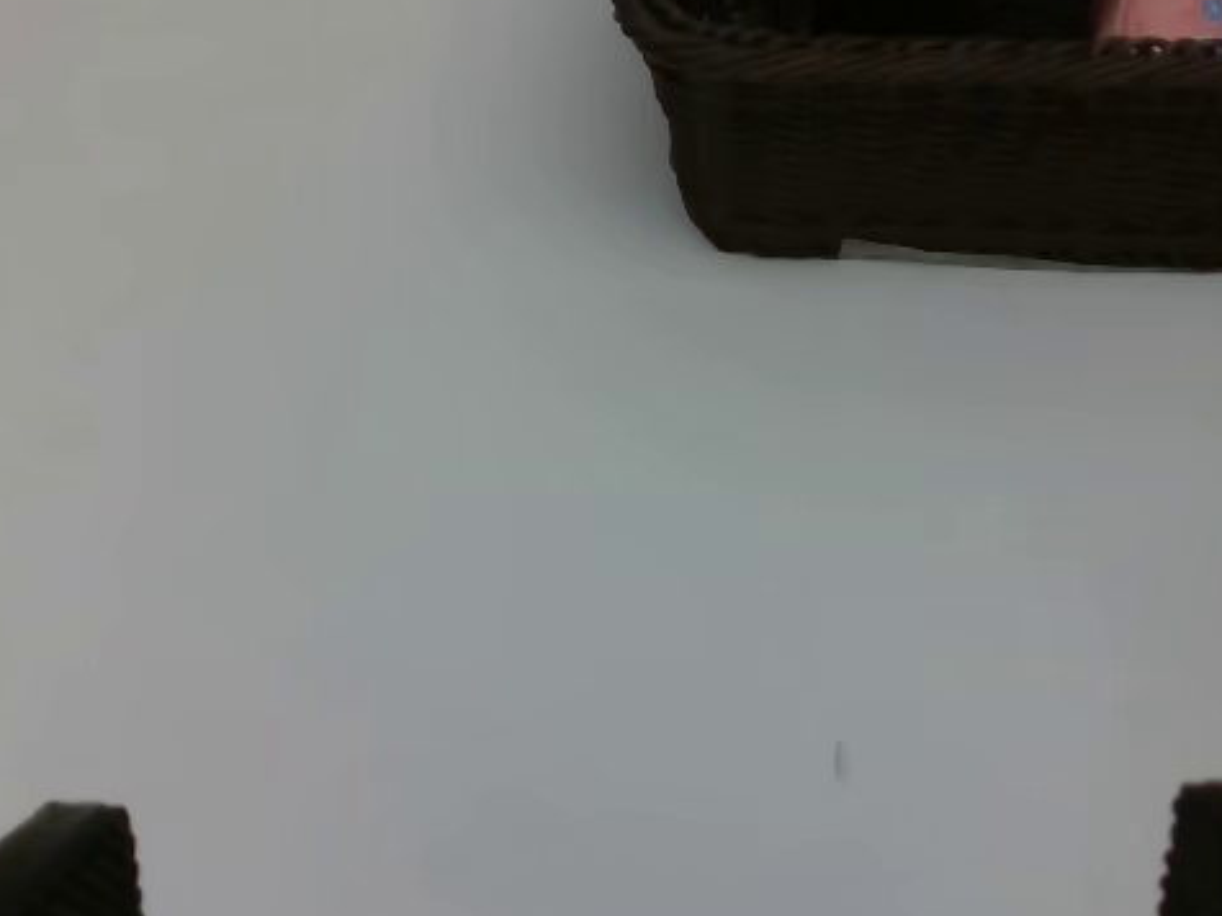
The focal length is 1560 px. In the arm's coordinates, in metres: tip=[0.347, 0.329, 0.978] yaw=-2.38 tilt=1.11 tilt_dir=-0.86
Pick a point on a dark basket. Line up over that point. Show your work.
Dark basket: pixel (1187, 155)
Spot straight below the gripper: below the picture
Error right in the picture ≈ 0.198 m
Error up in the picture ≈ 0.328 m
Picture right, in the arm's axes = (cos(yaw), sin(yaw)) = (cos(-2.38), sin(-2.38)) = (-0.724, -0.690)
Picture up, in the arm's axes = (-sin(yaw), cos(yaw)) = (0.690, -0.724)
Move = error right × picture right + error up × picture up = 0.198 × (-0.724, -0.690) + 0.328 × (0.690, -0.724) = (0.083, -0.374) m
New position = tip + move = (0.347, 0.329) + (0.083, -0.374) = (0.430, -0.045) m
Length of the move = √(0.083² + (-0.374)²) = 0.383 m
Lined up already (within 0.02 m)? 0.383 ≥ 0.02, so no
